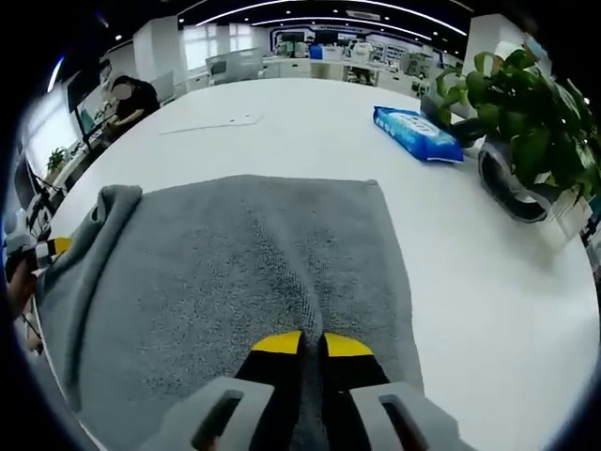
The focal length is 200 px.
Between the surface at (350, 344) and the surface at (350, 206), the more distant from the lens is the surface at (350, 206).
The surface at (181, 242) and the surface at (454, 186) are three hundred thirty-eight millimetres apart.
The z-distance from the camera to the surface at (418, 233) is one hundred seventy-one millimetres.
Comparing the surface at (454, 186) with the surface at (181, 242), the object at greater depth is the surface at (454, 186).
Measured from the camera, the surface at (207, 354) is ninety-eight millimetres away.
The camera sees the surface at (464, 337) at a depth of one hundred thirteen millimetres.
